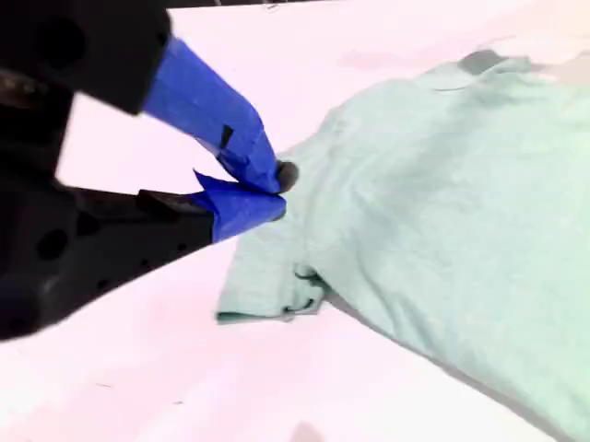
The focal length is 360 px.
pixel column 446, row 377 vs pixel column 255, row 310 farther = Pixel column 255, row 310.
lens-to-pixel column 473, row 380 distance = 5.4 inches.
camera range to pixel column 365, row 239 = 7.2 inches.
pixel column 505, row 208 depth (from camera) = 6.5 inches.
